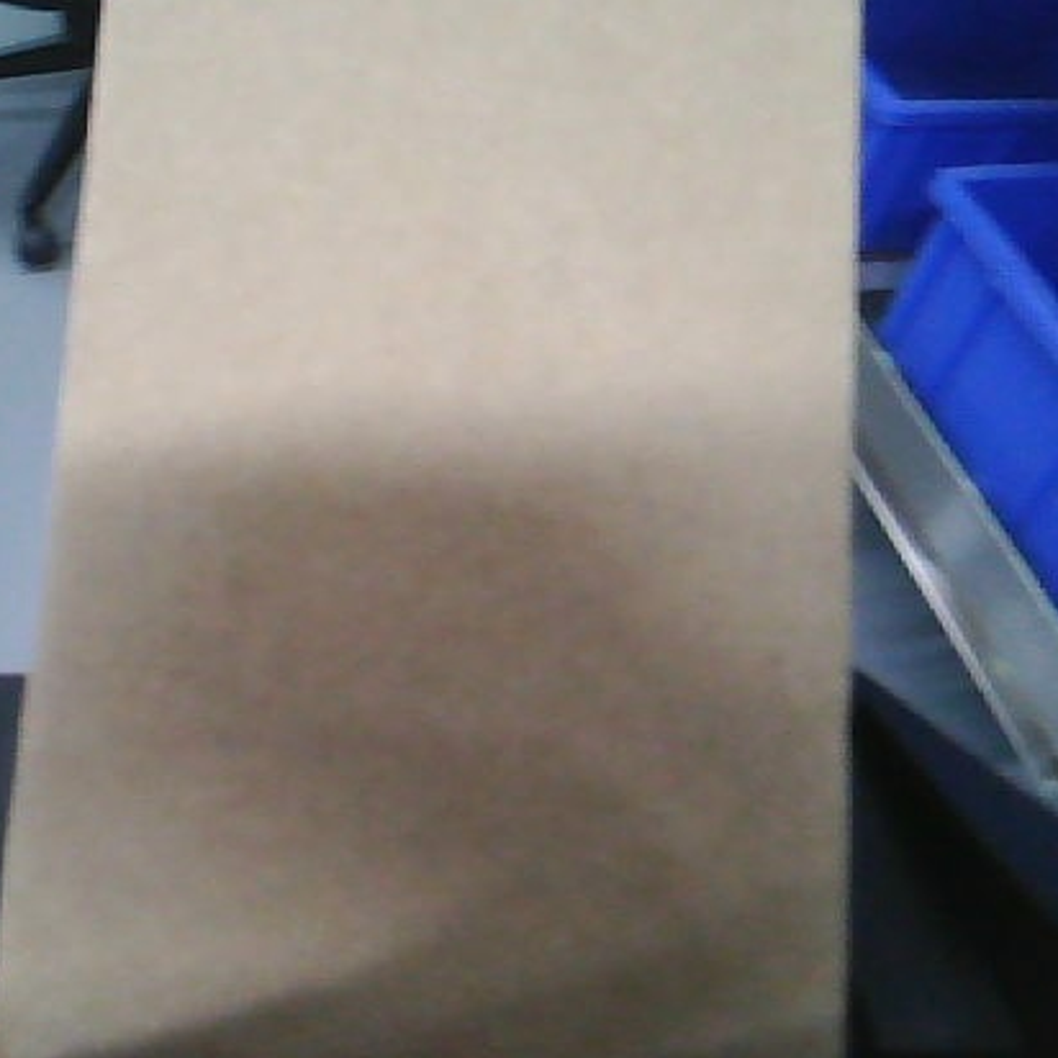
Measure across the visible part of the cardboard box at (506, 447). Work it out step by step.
True span ≈ 4.8 cm
Opposite edges: (61, 441), (849, 452)
Span in pixels = √((849 − 61)² + (452 − 441)²) = 788 px
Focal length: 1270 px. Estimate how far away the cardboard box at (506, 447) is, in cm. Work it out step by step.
Depth = focal length × true span / span in pixels = 1270 × 4.8 / 788 = 7.7 cm
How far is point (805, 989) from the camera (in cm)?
7.7
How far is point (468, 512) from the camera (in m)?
0.08
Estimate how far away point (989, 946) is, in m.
0.08
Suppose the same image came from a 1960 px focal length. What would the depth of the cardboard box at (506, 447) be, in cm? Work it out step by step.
Depth = focal length × true span / span in pixels = 1960 × 4.8 / 788 = 11.9 cm
